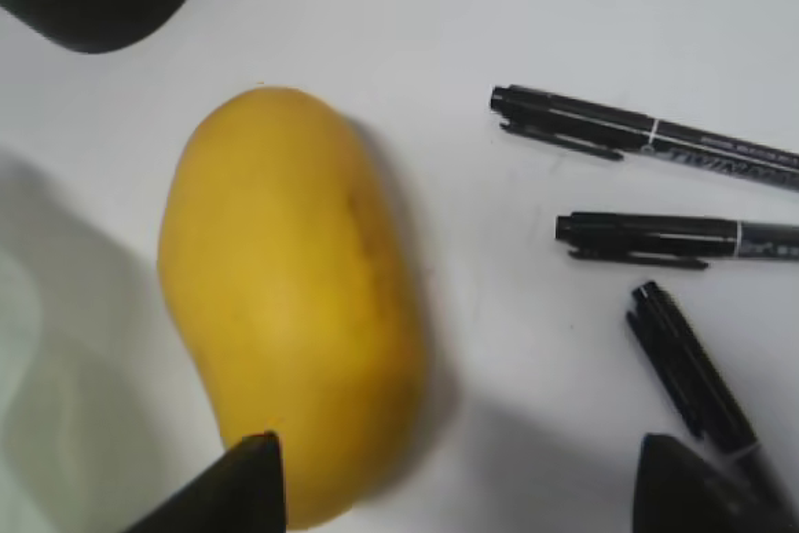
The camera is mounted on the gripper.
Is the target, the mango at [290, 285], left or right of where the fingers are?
left
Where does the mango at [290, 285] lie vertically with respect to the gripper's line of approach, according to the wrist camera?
up 0.8 inches
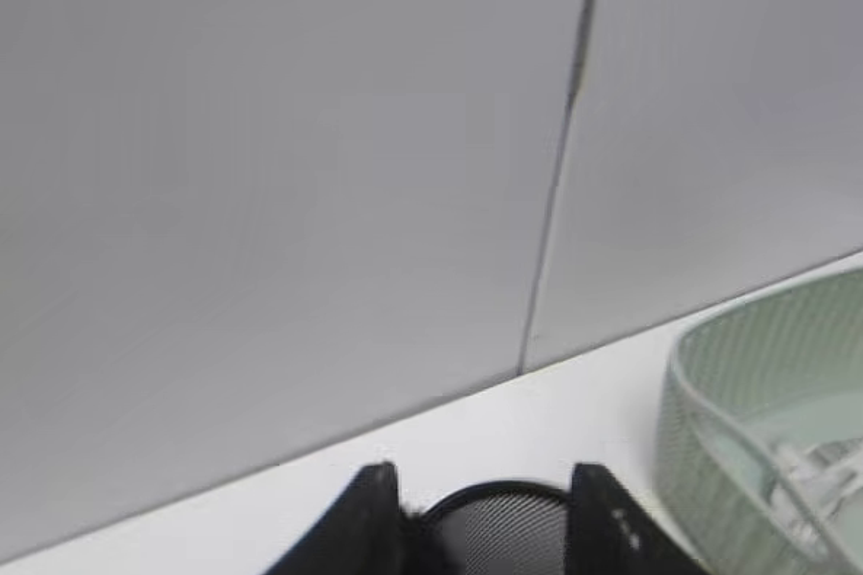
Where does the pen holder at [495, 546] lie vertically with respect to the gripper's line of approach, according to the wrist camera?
down 3.0 inches
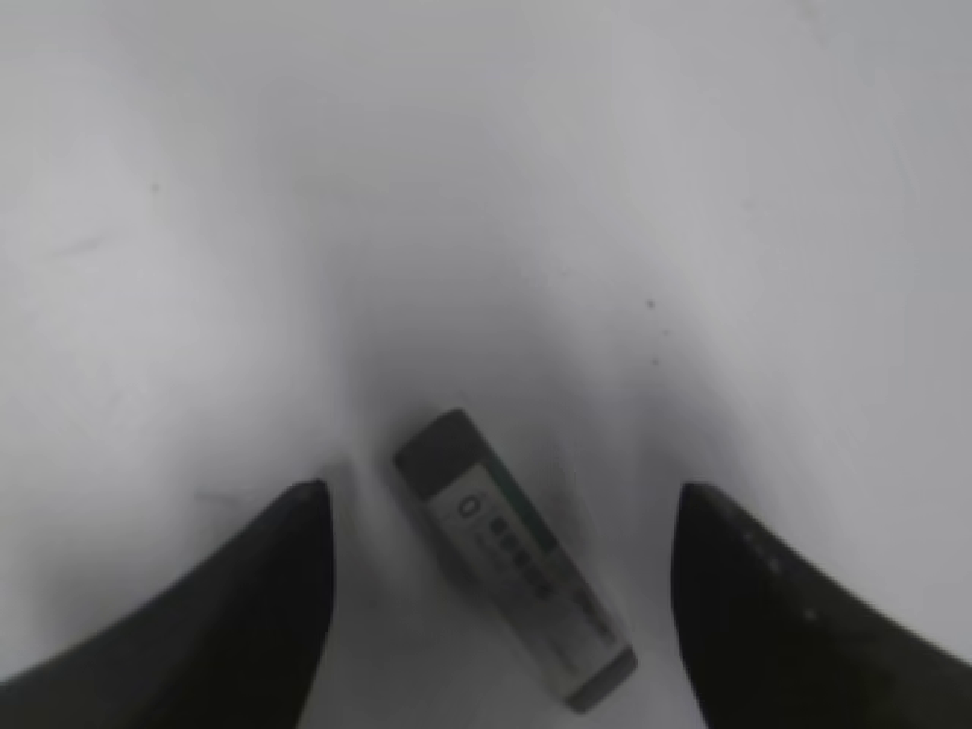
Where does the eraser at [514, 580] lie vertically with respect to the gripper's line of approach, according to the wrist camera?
down 0.7 inches
